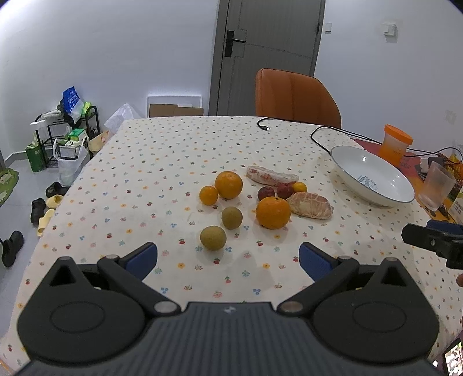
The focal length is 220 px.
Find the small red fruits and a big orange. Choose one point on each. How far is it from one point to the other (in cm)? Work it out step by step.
Small red fruits: pixel (284, 191), depth ~ 31.8 cm
Big orange: pixel (273, 212), depth ~ 25.4 cm
Offset in the image plane ~ 4.0 cm
Depth offset = 31.8 - 25.4 = 6.4 cm
Distance = sqrt(offset in the image plane**2 + depth offset**2) = sqrt(4.0**2 + 6.4**2) = 7.5 cm
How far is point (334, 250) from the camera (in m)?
0.245
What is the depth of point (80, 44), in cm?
113.3
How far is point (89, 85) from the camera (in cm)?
138.5
